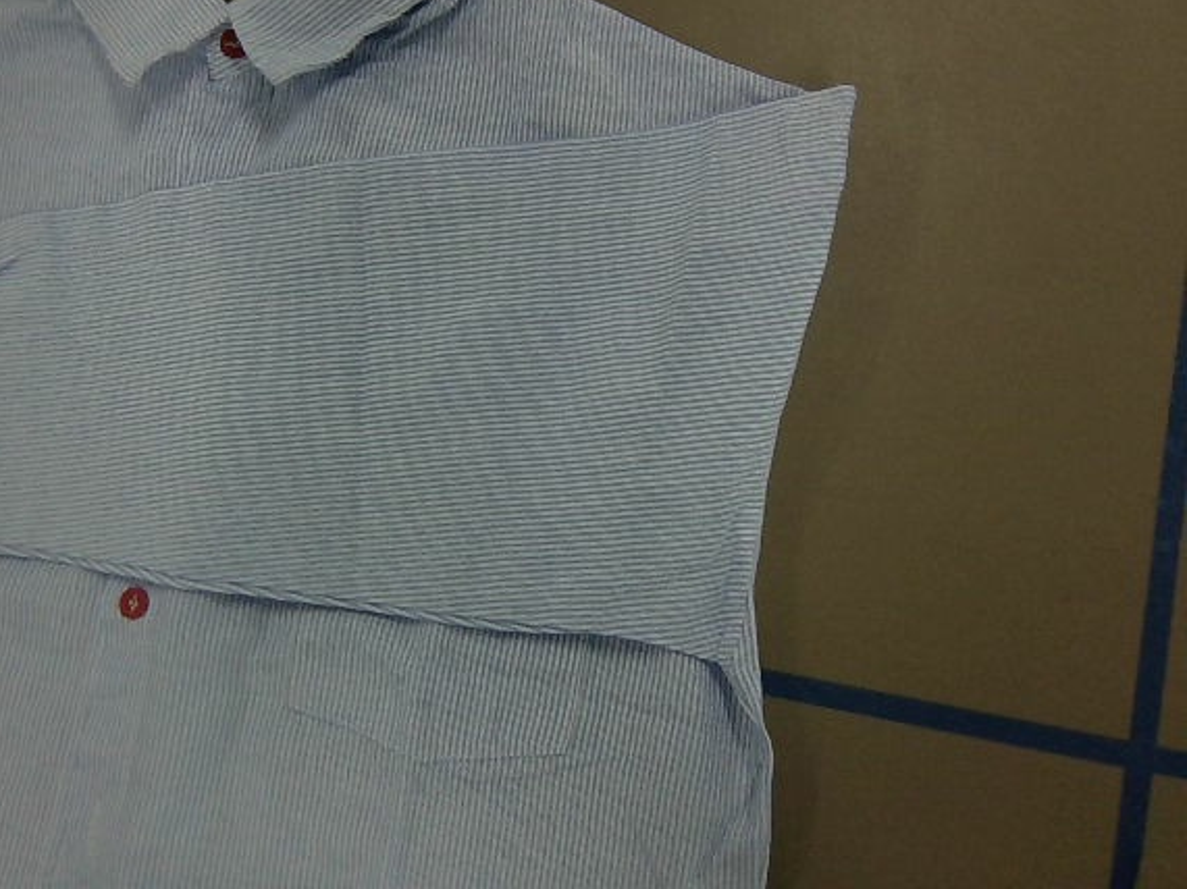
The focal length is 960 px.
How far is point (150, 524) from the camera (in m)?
0.38
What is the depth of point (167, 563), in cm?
37.7
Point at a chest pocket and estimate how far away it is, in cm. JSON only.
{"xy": [427, 690], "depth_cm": 36.3}
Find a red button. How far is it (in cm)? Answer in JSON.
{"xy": [136, 599], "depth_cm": 38.1}
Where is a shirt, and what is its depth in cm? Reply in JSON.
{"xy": [329, 322], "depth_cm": 39.0}
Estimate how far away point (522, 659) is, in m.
0.37
